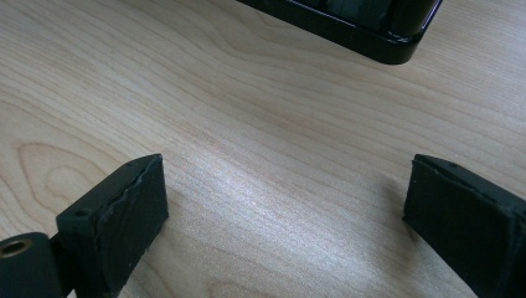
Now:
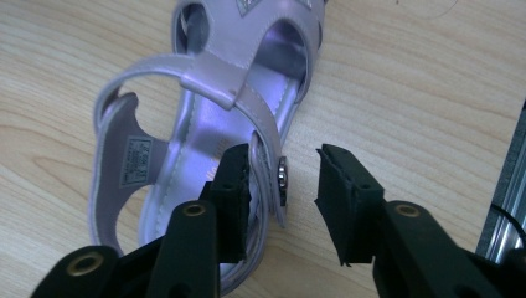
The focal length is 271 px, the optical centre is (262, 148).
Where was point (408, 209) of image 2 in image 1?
on the gripper
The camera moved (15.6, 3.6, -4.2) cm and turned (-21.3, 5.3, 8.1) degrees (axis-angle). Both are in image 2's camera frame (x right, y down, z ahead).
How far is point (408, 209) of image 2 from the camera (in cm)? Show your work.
In image 1: it moves with the camera, so can't triangulate
Depth by eye ≈ 6.9 cm
